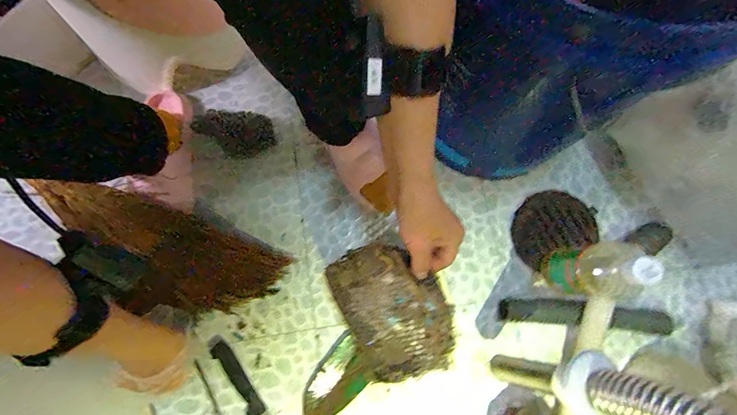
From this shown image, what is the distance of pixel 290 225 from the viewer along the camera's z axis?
0.55 m

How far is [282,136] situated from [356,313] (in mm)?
327

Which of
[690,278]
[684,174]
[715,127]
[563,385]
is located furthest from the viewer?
[690,278]

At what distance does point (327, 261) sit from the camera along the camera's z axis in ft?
1.76

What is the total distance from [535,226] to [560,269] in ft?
0.24

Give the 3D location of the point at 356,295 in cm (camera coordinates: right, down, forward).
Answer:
(-1.5, 10.5, 40.7)

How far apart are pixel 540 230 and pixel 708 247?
227 mm

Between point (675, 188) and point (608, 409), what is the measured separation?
1.166 feet

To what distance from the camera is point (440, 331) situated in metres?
0.39

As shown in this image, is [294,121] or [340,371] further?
[294,121]

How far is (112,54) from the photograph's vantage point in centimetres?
52.2

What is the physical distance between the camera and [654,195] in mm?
509

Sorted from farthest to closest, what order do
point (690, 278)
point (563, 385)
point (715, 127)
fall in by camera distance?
point (690, 278) > point (715, 127) > point (563, 385)

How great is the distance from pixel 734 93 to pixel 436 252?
383 millimetres

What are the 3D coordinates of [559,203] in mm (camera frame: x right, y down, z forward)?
(299, -7, 537)

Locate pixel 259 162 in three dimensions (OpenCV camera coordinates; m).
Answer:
(-0.182, -0.075, 0.573)

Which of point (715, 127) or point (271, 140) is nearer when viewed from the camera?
point (715, 127)

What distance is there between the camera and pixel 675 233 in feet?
1.66

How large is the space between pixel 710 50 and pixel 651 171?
0.918 feet

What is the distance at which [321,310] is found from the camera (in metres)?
0.52

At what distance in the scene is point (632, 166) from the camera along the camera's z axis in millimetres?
517

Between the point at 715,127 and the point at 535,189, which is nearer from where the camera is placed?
the point at 715,127

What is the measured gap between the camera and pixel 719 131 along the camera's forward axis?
1.330 feet
